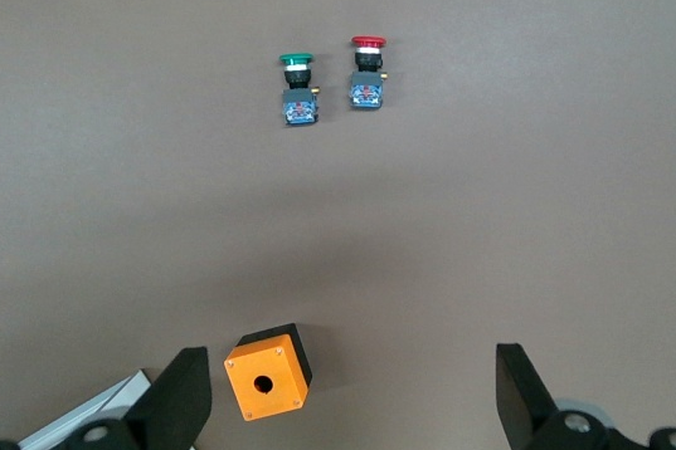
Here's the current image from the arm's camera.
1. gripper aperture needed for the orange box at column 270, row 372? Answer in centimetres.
about 8.8 centimeters
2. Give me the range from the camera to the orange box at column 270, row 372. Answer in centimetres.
about 54.9 centimeters
